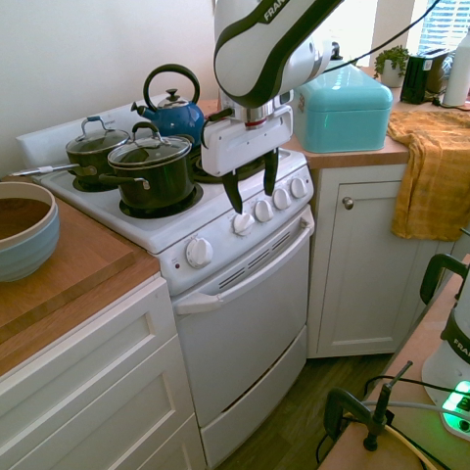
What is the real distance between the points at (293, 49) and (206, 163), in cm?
24.5
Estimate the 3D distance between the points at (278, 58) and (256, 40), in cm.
3.3
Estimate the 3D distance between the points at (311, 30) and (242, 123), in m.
0.226
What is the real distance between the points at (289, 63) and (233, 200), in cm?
28.8
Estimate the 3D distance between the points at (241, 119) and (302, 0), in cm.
23.7
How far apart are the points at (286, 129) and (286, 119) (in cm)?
1.8
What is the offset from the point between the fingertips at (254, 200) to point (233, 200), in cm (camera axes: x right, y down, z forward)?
-4.1, 0.4, -3.9
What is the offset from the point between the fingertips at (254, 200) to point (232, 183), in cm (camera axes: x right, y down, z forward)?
-4.4, -2.3, -7.3
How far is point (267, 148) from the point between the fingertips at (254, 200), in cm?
10.6
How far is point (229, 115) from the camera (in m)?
0.625
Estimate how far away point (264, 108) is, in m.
0.619
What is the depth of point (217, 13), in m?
0.557
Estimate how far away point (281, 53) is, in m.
0.437
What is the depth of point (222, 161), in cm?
63.4
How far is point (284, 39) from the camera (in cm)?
42.6
